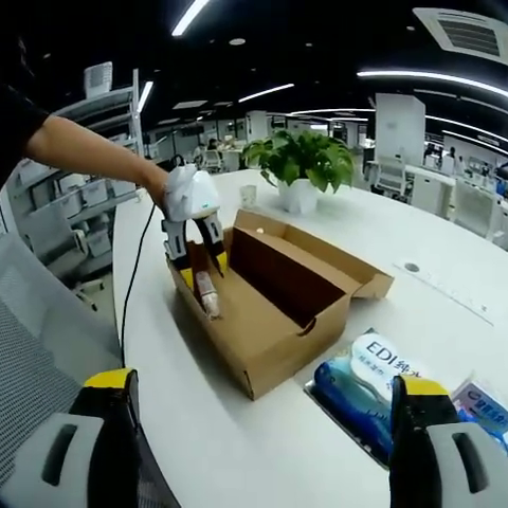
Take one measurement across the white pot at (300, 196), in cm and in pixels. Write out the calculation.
Real span ≈ 13.3 cm
Opposite edges: (280, 196), (318, 196)
Span in pixels = 318 − 280 = 38 px
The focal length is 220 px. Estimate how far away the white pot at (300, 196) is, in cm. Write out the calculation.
Distance from the camera = focal length × real span / span in pixels = 220 × 13.3 / 38 = 77.0 cm
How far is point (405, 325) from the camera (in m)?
0.316
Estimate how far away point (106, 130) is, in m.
2.470
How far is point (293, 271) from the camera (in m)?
0.337
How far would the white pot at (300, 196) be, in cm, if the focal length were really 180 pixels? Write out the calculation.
Distance from the camera = focal length × real span / span in pixels = 180 × 13.3 / 38 = 63.0 cm
